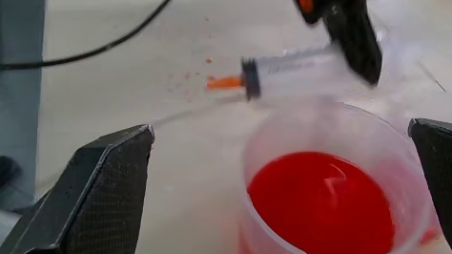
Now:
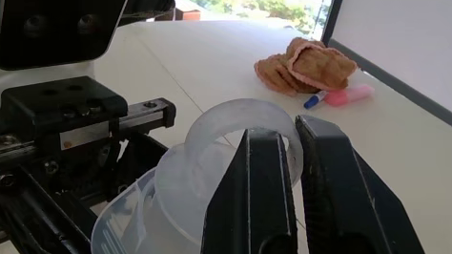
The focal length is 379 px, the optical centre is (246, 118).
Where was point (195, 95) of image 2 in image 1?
out of view
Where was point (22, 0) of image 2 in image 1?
moved
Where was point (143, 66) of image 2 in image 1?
out of view
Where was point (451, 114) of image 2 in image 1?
out of view
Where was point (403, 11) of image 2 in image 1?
out of view
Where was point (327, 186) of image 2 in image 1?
on the gripper
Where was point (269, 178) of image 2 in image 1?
on the gripper
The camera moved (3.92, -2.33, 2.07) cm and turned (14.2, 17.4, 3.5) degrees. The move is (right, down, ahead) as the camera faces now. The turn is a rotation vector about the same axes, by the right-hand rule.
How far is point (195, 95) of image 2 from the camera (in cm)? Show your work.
In image 1: out of view, so can't triangulate
Estimated depth: about 58.6 cm
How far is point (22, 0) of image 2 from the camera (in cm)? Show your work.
In image 1: it moved, so can't triangulate
Estimated depth: about 11.0 cm
